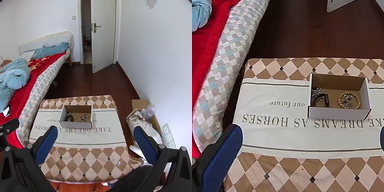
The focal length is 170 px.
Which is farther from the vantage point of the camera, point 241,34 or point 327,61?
point 241,34

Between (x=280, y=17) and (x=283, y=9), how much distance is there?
17.8 cm

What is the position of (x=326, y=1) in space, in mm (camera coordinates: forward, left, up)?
(1858, -455, 1164)

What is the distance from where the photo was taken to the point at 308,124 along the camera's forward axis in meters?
0.508

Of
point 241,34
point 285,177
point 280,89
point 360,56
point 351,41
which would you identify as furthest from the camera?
point 351,41

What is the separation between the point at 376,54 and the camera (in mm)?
1294

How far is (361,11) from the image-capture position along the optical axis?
170.6 cm

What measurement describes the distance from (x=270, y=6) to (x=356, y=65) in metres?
1.592

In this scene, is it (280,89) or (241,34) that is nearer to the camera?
(280,89)

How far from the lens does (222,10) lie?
0.803 meters

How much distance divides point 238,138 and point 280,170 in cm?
36.5

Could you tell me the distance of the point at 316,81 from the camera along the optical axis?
554 mm

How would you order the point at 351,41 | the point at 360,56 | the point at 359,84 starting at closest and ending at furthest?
the point at 359,84
the point at 360,56
the point at 351,41

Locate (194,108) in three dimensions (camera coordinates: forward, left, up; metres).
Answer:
(0.516, 0.316, -0.048)

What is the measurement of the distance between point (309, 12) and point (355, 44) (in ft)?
2.224

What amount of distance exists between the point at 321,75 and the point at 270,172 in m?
0.326

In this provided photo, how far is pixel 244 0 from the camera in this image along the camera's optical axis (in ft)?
3.101

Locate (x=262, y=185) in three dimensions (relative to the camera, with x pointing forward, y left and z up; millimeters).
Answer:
(414, 74, -238)

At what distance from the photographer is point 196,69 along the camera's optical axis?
0.589m

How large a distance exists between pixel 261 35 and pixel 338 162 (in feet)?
4.414

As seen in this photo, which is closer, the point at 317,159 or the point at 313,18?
the point at 317,159

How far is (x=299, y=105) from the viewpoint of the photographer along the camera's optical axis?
1.800ft

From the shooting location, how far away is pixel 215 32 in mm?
712
